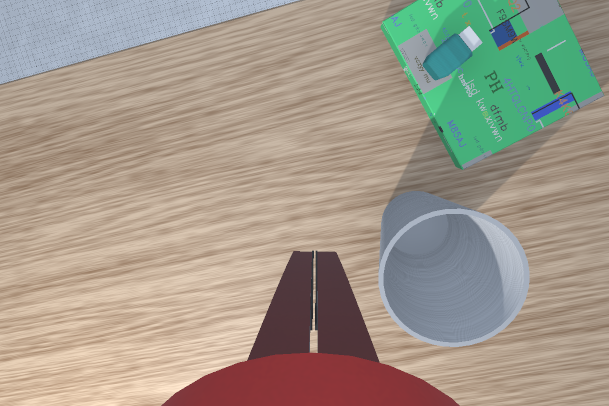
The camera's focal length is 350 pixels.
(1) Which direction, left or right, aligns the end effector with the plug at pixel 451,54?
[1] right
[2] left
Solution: 1
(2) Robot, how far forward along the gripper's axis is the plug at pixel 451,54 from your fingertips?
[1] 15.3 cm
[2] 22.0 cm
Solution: 1
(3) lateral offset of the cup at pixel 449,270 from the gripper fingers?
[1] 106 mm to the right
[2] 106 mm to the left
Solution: 1
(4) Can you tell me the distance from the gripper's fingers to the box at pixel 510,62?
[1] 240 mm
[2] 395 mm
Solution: 1
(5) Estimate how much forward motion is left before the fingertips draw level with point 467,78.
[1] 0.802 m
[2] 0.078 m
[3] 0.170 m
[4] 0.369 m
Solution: 3
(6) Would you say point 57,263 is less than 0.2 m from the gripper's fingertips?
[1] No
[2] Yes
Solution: 1
